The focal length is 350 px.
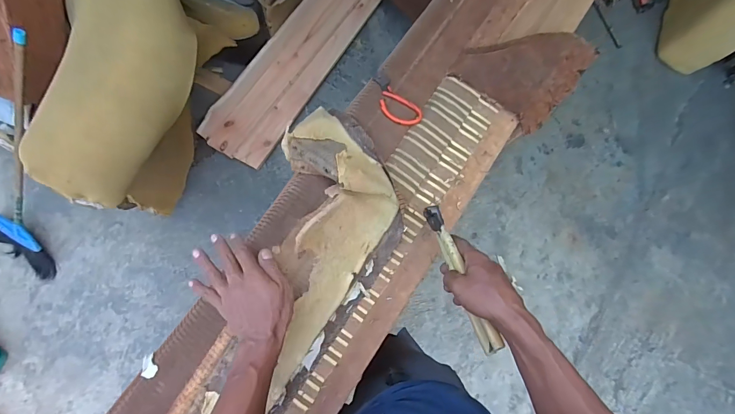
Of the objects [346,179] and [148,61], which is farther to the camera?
[148,61]

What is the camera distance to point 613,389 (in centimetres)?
131.9

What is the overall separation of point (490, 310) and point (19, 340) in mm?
1553

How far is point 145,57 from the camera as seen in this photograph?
2.645 ft

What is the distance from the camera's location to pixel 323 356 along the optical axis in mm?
533

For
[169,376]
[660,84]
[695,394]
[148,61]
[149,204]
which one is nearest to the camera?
[169,376]

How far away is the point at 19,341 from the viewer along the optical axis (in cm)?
118.2

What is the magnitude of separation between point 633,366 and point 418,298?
859 millimetres

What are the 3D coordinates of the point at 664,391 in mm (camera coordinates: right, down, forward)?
(1122, 696, 1333)

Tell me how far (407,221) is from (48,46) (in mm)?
1063

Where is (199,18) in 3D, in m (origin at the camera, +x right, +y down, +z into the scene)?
(-0.571, -0.640, 1.197)

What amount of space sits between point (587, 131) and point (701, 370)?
101.1 centimetres

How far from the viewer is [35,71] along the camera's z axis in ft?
2.995

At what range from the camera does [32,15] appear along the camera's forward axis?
0.870 meters

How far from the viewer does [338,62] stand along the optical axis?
1.486m

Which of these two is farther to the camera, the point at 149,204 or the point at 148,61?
the point at 149,204

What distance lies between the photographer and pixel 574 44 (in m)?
0.657

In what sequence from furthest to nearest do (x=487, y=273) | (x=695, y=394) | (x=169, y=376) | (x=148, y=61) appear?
(x=695, y=394), (x=148, y=61), (x=169, y=376), (x=487, y=273)

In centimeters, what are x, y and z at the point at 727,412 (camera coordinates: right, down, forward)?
(135.4, 77.3, 132.9)

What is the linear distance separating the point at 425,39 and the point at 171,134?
0.900 meters

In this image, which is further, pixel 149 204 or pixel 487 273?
pixel 149 204

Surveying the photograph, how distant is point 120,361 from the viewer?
47.22 inches

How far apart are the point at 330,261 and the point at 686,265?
1596 millimetres
